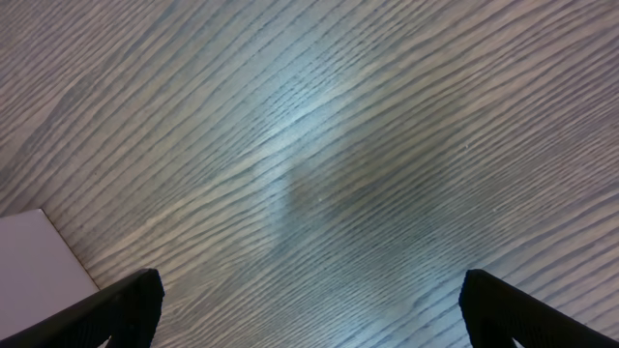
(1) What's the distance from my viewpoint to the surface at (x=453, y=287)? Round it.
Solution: About 23cm
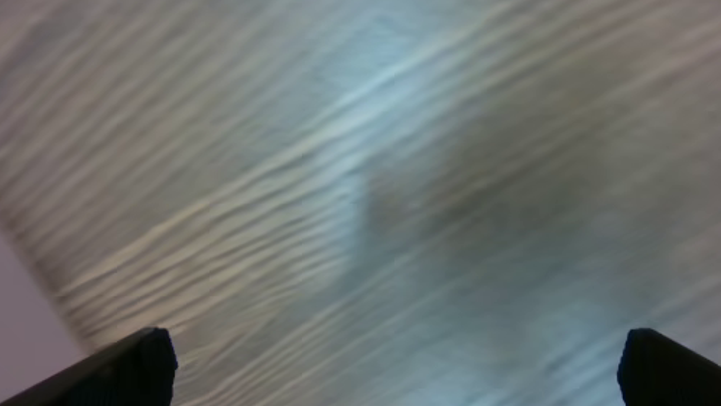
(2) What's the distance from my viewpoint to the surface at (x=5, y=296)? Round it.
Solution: About 25cm
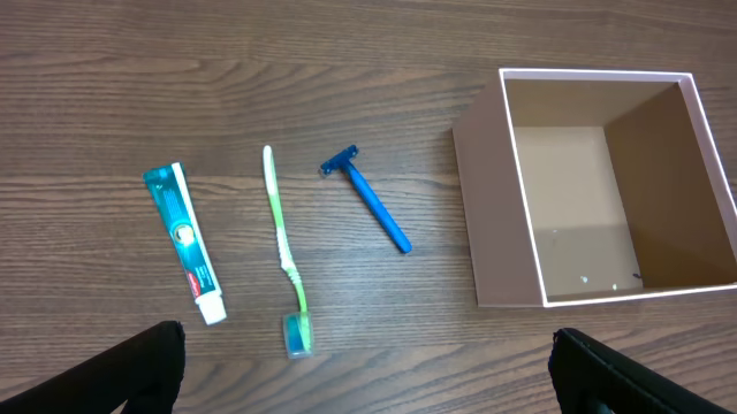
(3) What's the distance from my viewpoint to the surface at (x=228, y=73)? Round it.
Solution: About 37cm
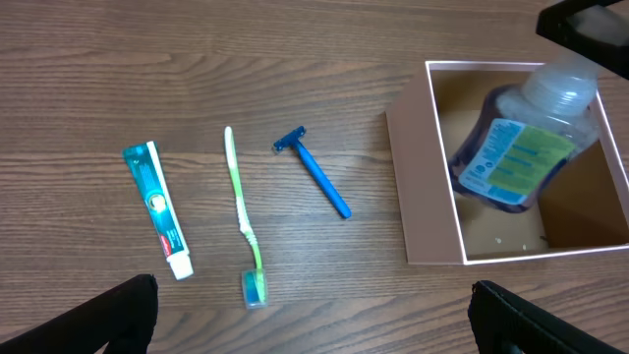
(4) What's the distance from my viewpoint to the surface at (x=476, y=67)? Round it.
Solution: About 32cm
